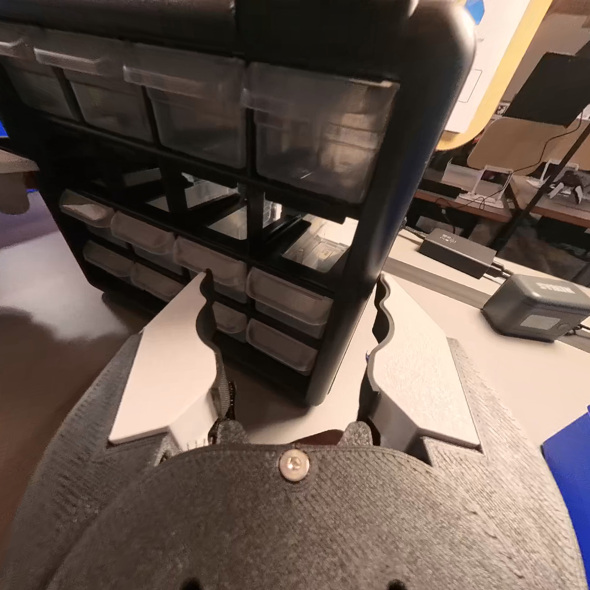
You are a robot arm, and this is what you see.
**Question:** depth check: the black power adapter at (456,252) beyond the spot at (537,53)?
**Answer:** no

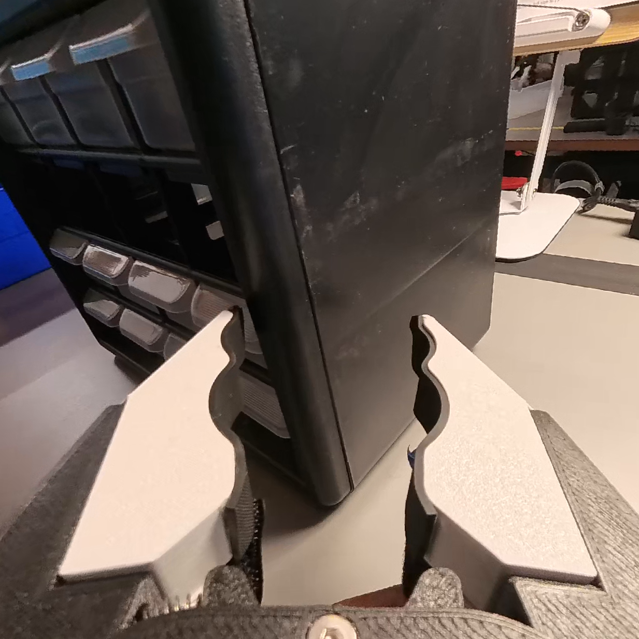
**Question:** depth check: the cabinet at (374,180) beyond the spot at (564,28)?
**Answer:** no

